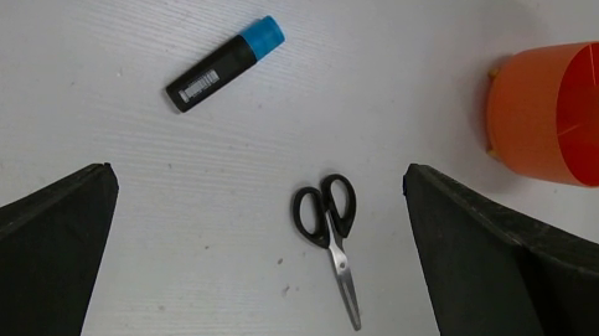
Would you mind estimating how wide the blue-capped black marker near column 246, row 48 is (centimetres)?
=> The true width of the blue-capped black marker near column 246, row 48 is 2.6 cm.
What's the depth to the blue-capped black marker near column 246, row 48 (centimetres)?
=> From where the picture was taken, the blue-capped black marker near column 246, row 48 is about 38.4 cm away.
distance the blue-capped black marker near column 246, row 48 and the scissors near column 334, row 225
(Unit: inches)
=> A string stretched from the blue-capped black marker near column 246, row 48 to the scissors near column 334, row 225 would measure 7.1 in.
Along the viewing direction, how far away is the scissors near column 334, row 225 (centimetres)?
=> Measured from the camera, the scissors near column 334, row 225 is 44.4 cm away.
